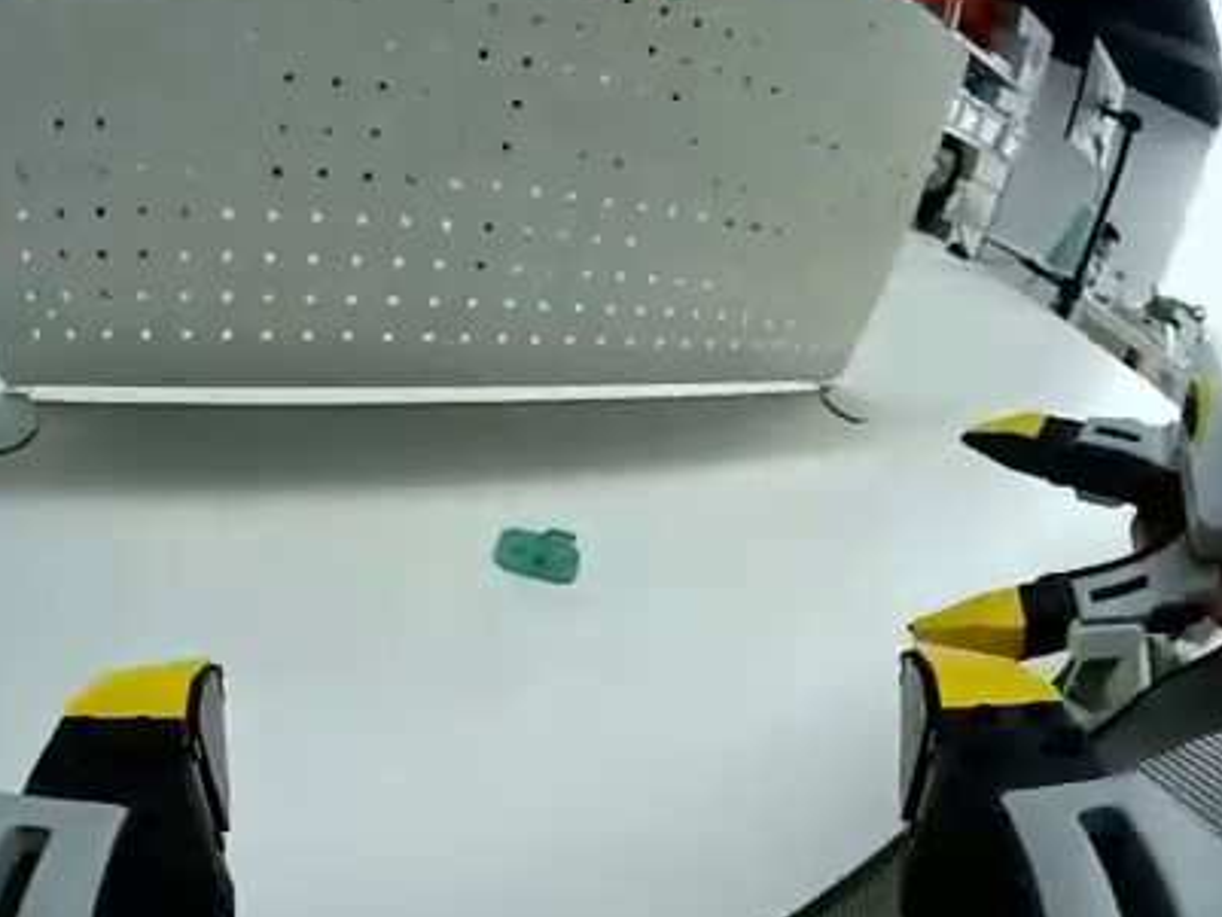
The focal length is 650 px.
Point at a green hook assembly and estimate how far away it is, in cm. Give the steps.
Location: (540, 555)
Edges: (492, 557), (583, 557)
Size in pixels = 583 - 492 = 91 px
Real size: about 4.8 cm
Distance = focal length * real size / size in pixels = 650 * 4.8 / 91 = 34.3 cm
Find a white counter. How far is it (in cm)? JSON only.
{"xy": [278, 650], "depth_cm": 24.5}
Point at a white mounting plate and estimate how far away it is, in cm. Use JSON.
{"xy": [339, 132], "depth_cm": 32.0}
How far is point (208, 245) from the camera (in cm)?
32.3
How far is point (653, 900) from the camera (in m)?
0.182
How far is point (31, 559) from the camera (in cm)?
23.0
